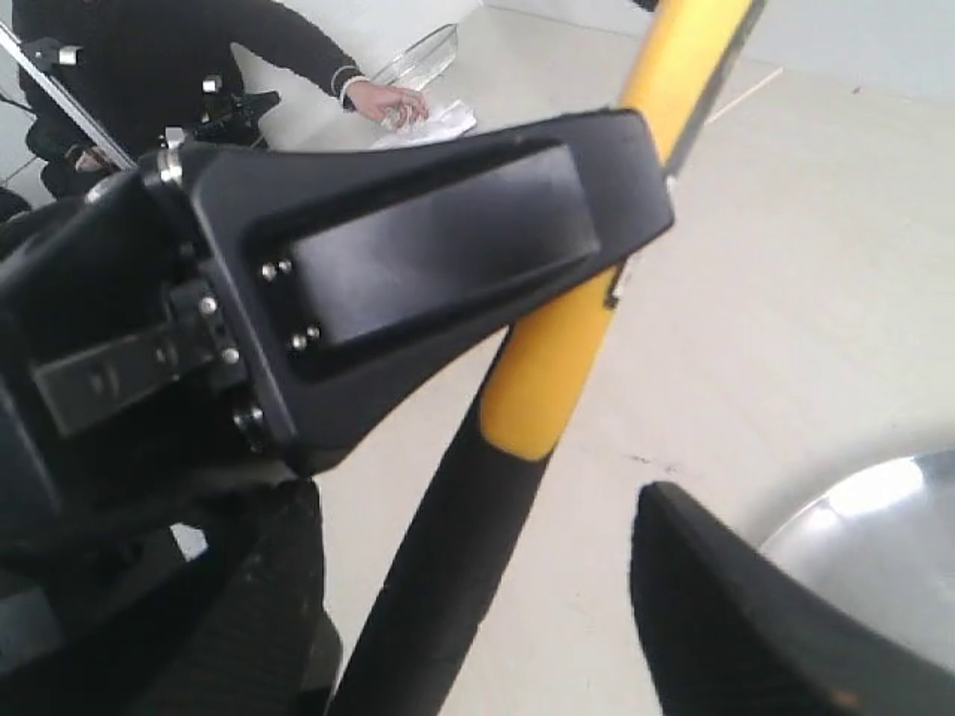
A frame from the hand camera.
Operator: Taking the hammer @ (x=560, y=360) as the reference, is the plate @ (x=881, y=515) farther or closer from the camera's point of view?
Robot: farther
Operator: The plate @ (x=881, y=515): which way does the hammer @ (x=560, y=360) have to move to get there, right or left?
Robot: right
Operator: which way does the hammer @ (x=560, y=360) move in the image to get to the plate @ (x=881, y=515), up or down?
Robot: down
